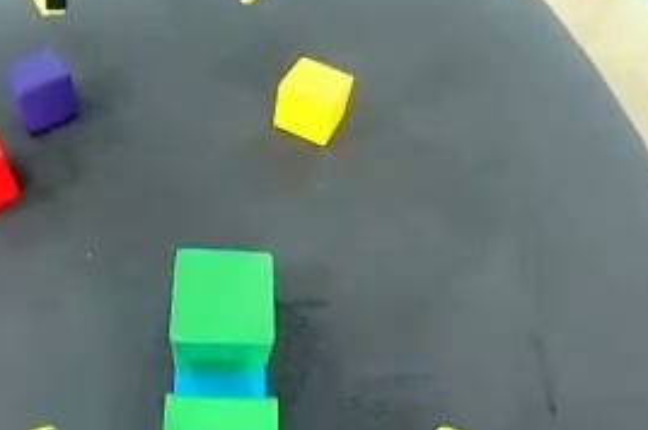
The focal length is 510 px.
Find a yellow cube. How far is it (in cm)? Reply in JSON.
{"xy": [315, 93], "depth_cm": 24.7}
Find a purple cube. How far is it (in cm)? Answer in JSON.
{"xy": [42, 88], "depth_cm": 23.4}
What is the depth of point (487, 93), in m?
0.314
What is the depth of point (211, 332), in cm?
14.2
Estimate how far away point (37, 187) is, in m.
0.235
